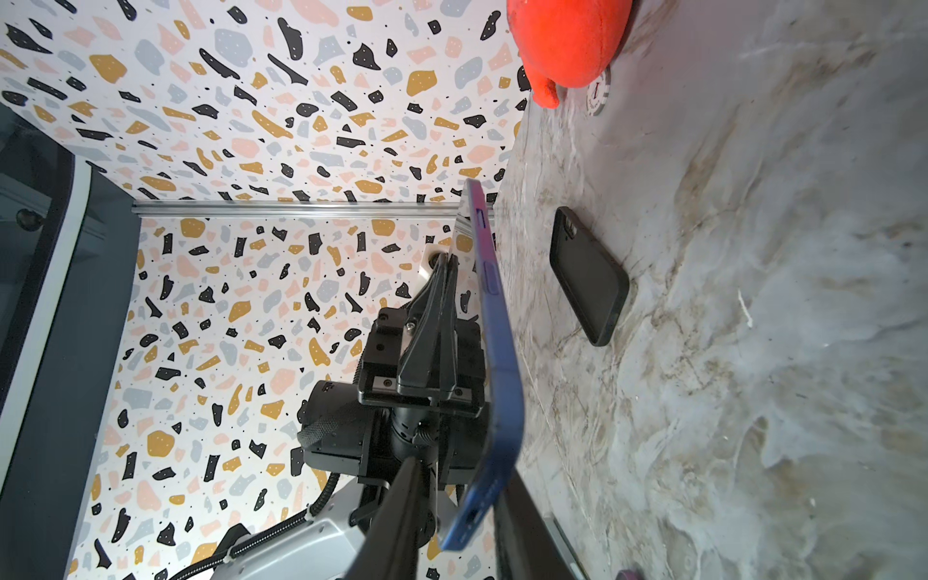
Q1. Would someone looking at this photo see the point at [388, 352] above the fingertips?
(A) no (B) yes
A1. B

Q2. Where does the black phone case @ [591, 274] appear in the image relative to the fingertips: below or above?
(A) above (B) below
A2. A

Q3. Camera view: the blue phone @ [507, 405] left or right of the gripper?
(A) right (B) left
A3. A

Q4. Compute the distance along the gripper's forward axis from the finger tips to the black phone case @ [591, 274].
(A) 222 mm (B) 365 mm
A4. A

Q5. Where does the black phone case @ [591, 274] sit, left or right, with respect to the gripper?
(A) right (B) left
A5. A

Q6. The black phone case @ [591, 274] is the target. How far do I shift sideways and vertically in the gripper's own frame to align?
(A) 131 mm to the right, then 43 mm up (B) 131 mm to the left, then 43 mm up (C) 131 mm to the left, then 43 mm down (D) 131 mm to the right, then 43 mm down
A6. D

